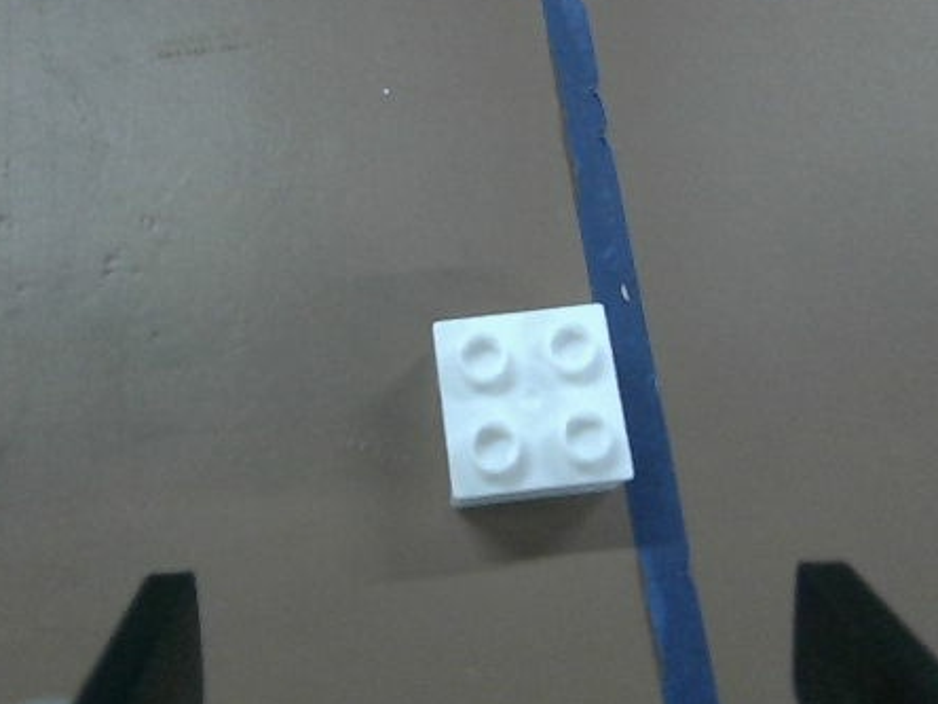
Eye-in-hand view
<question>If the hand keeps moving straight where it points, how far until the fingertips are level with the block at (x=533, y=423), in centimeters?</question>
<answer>1.6 centimeters</answer>
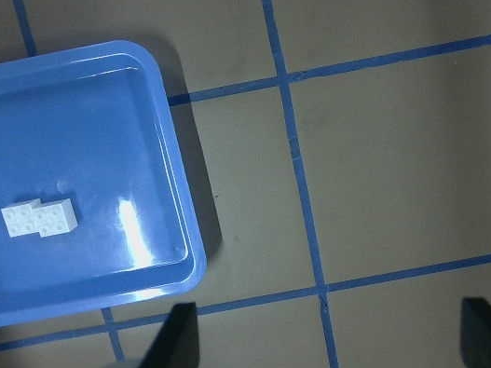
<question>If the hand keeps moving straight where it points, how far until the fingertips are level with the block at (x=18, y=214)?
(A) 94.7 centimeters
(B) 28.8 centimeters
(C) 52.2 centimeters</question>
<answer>B</answer>
